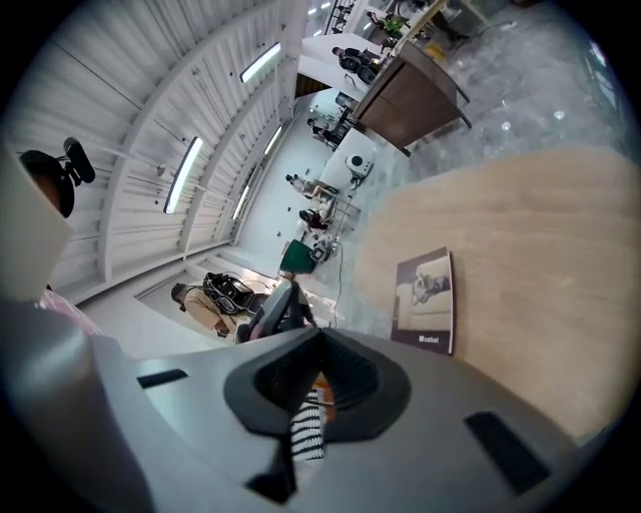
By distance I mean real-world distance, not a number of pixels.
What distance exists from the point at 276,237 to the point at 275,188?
4.667 ft

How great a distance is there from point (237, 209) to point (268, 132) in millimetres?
2468

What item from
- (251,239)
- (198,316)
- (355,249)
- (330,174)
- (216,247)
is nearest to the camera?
(198,316)

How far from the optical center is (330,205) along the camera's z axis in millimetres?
1758

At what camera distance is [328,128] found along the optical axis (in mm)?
3476

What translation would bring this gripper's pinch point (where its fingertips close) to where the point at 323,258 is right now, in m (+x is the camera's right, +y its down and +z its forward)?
(-0.004, -0.022, 2.223)

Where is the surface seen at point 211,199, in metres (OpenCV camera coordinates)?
(-2.456, -1.233, 2.783)

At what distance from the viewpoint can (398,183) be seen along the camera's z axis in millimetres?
1287

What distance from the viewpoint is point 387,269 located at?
0.476 m

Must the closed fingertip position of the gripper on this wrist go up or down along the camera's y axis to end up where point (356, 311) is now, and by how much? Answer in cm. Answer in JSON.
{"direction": "down", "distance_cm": 43.3}

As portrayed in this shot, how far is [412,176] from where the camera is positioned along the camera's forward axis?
1.114 metres

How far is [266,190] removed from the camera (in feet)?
13.197

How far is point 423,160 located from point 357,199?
1.146m

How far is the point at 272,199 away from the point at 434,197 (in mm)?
4361

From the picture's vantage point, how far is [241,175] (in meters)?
3.617

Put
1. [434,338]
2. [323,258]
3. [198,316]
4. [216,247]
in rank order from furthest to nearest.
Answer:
1. [216,247]
2. [323,258]
3. [198,316]
4. [434,338]

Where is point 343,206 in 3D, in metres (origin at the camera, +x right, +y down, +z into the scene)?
(0.319, -0.811, 2.428)

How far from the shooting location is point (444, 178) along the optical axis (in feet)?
1.134

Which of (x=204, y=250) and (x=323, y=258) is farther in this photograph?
(x=204, y=250)

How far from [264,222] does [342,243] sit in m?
3.012

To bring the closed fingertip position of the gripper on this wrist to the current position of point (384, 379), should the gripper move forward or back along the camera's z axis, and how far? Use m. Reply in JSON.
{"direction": "back", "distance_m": 0.055}

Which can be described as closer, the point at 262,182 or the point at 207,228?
the point at 207,228

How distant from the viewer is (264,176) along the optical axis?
397.4 centimetres

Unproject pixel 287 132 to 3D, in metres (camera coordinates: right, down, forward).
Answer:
(-1.090, -3.758, 3.821)

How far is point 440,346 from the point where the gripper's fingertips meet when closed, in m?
0.301

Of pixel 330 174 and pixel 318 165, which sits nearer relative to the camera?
pixel 330 174

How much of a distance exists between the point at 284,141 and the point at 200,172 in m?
2.799
